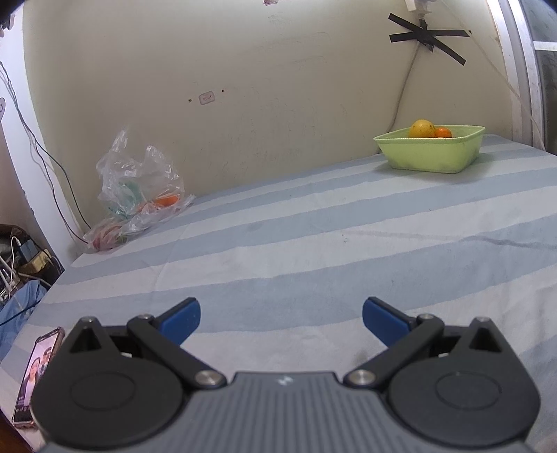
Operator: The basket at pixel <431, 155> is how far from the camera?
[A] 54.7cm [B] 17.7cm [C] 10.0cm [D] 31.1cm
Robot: D
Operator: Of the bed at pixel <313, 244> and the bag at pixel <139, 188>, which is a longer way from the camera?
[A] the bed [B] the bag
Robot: B
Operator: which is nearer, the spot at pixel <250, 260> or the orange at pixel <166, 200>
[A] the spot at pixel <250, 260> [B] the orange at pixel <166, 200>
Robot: A
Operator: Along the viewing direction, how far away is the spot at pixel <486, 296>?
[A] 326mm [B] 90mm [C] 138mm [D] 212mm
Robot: C
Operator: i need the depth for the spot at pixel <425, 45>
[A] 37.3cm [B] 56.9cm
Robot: A
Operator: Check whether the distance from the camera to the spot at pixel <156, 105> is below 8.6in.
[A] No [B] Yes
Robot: A
